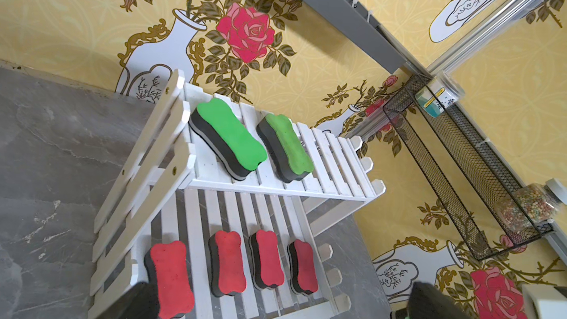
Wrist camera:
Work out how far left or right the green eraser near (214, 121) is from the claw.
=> left: 2.1 in
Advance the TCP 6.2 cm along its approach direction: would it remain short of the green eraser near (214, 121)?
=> yes
